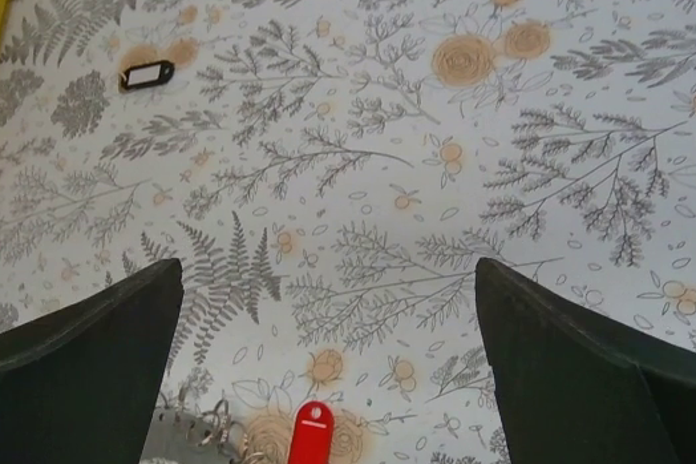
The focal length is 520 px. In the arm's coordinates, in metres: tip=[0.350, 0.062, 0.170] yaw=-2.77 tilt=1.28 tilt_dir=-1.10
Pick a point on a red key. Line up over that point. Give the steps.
Red key: pixel (310, 447)
Going straight down, the gripper lands at: (418, 341)
Error right in the picture ~ -0.061 m
Error up in the picture ~ -0.055 m
Picture right, in the arm's axes = (cos(yaw), sin(yaw)) = (cos(-2.77), sin(-2.77)) = (-0.932, -0.363)
Picture up, in the arm's axes = (-sin(yaw), cos(yaw)) = (0.363, -0.932)
Move = error right * picture right + error up * picture up = -0.061 * (-0.932, -0.363) + (-0.055) * (0.363, -0.932) = (0.037, 0.073) m
Goal = tip + move = (0.350, 0.062) + (0.037, 0.073) = (0.387, 0.135) m
Length of the move = sqrt(0.037**2 + 0.073**2) = 0.082 m
Lined up before the move (within 0.02 m)? 0.082 >= 0.02, so no
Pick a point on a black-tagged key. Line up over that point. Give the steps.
Black-tagged key: pixel (148, 76)
Going straight down, the gripper lands at: (418, 341)
Error right in the picture ~ -0.202 m
Error up in the picture ~ 0.213 m
Picture right, in the arm's axes = (cos(yaw), sin(yaw)) = (cos(-2.77), sin(-2.77)) = (-0.932, -0.363)
Picture up, in the arm's axes = (-sin(yaw), cos(yaw)) = (0.363, -0.932)
Move = error right * picture right + error up * picture up = -0.202 * (-0.932, -0.363) + 0.213 * (0.363, -0.932) = (0.266, -0.125) m
Goal = tip + move = (0.350, 0.062) + (0.266, -0.125) = (0.616, -0.063) m
Length of the move = sqrt(0.266**2 + (-0.125)**2) = 0.294 m
Lined up before the move (within 0.02 m)? 0.294 >= 0.02, so no
